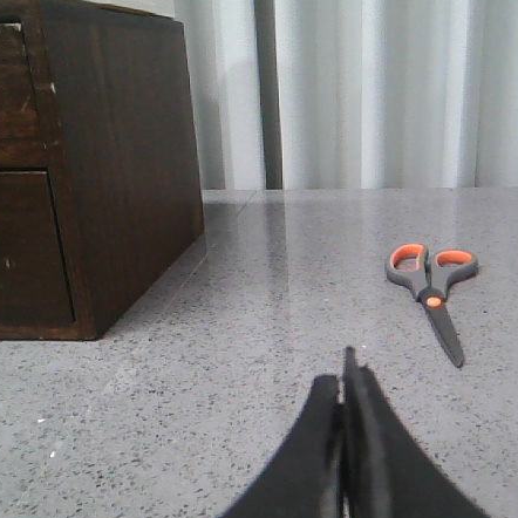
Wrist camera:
Q1. Report fingertip-to-scissors seen at x=427, y=277 range.
A1. 14.1in

